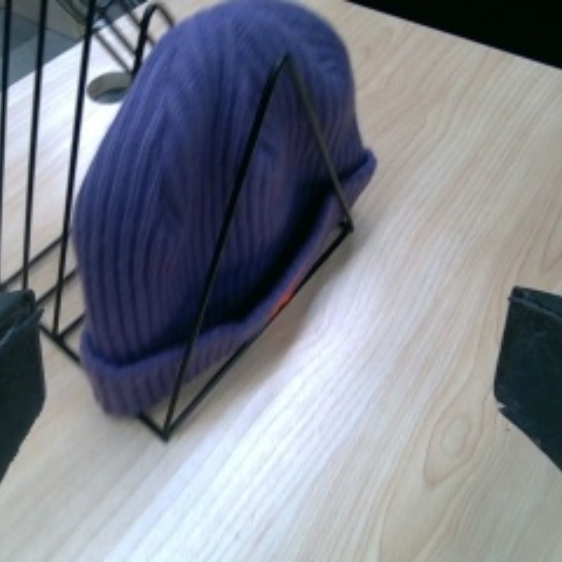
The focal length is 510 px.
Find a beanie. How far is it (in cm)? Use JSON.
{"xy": [209, 200], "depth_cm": 21.4}
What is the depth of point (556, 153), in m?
0.387
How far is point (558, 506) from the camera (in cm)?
24.9
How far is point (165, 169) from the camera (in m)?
0.182
